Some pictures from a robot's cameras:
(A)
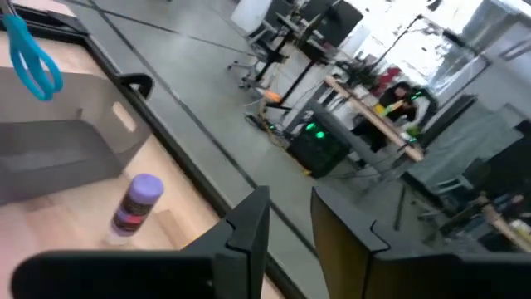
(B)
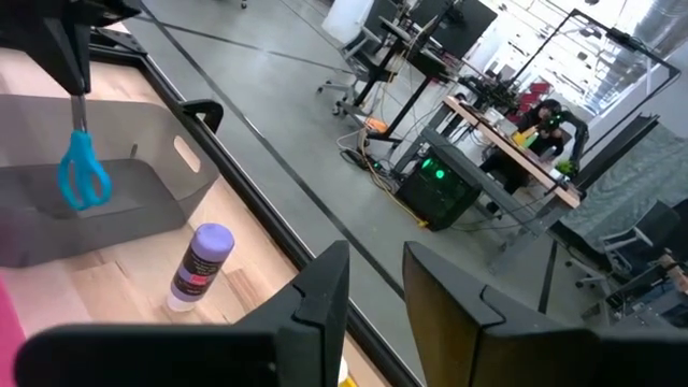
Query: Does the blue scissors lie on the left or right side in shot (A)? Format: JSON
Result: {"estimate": "left"}
